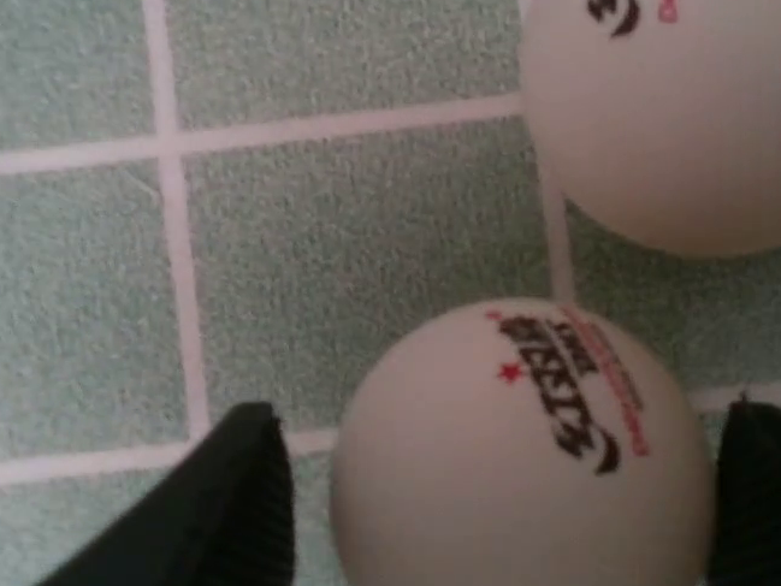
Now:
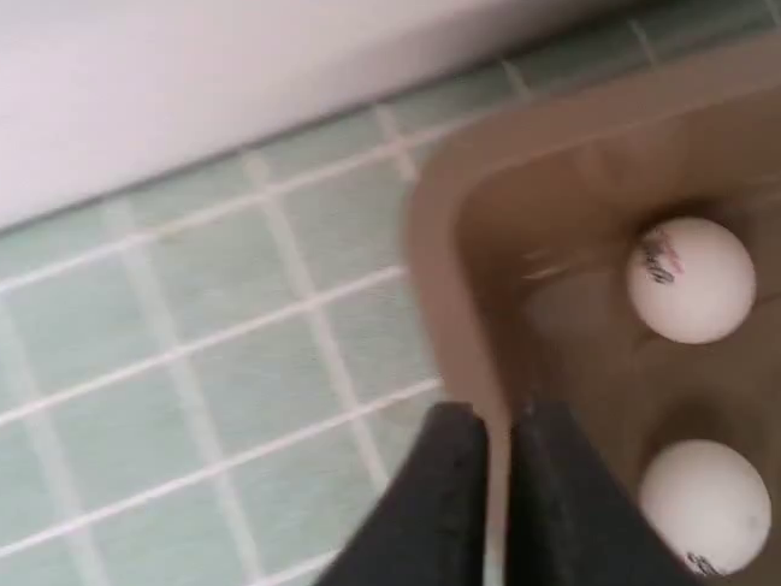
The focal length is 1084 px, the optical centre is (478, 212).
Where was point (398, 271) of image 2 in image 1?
out of view
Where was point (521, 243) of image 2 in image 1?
out of view
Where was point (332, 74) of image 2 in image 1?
out of view
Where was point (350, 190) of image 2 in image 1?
out of view
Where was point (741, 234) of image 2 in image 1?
out of view
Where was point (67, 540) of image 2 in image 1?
out of view
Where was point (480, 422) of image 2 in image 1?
on the gripper
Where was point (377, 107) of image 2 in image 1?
out of view
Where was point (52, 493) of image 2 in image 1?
out of view
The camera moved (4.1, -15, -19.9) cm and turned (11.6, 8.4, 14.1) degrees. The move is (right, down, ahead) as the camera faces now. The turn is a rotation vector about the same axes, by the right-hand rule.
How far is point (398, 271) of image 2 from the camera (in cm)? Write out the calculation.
In image 1: out of view, so can't triangulate
Depth by eye ≈ 36.1 cm
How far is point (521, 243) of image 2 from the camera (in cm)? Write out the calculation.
In image 1: out of view, so can't triangulate
Depth by eye ≈ 34.2 cm
